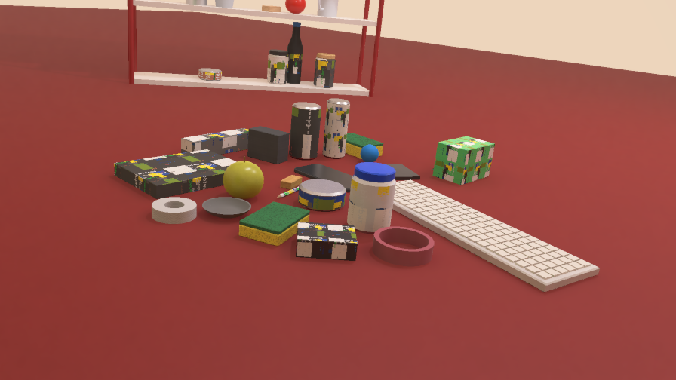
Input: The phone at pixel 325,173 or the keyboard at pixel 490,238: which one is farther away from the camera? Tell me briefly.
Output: The phone is more distant.
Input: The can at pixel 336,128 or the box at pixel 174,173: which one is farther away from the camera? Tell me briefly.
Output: The can is more distant.
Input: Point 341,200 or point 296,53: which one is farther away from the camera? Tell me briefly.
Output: Point 296,53 is more distant.
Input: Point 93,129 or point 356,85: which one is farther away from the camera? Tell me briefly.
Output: Point 356,85 is more distant.
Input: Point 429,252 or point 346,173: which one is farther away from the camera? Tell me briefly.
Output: Point 346,173 is more distant.
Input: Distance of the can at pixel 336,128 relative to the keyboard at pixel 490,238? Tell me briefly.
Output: About 50.9 centimetres.
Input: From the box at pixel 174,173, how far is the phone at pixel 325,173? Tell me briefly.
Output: ~30.9 centimetres
